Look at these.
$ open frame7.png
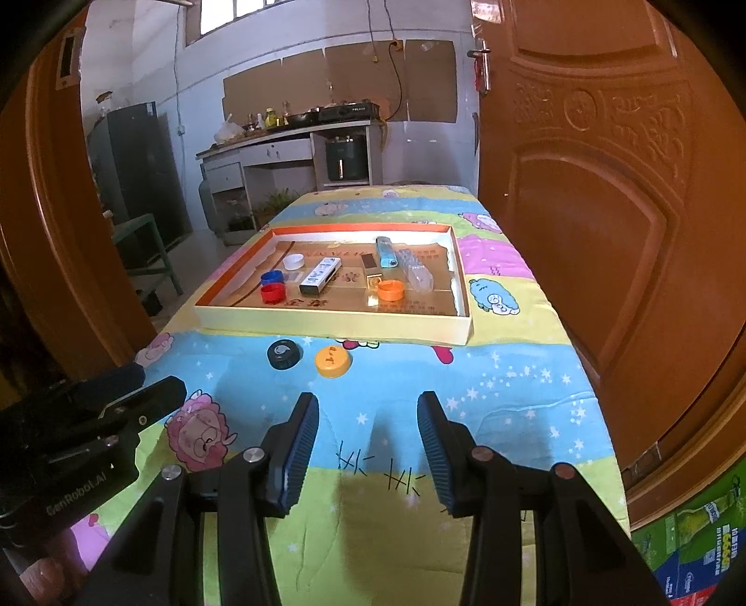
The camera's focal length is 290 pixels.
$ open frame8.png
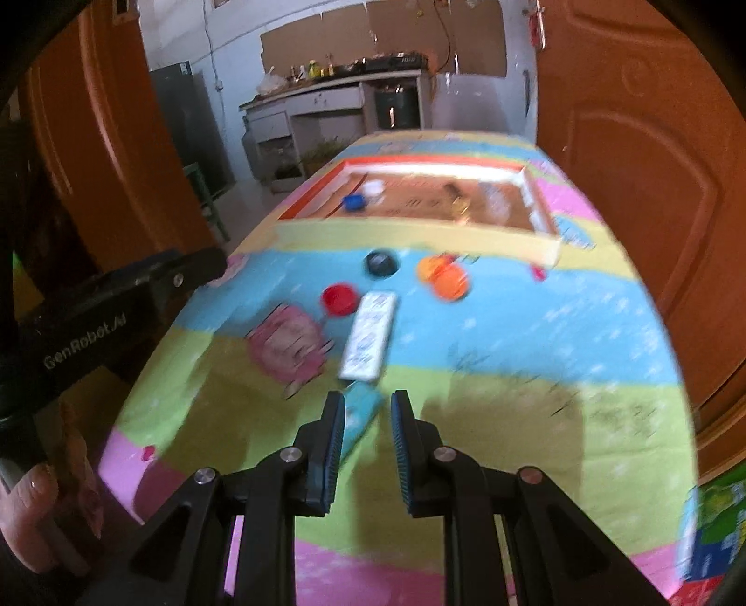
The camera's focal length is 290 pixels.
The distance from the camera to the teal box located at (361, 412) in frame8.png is 0.164 metres.
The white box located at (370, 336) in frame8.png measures 0.029 metres across.
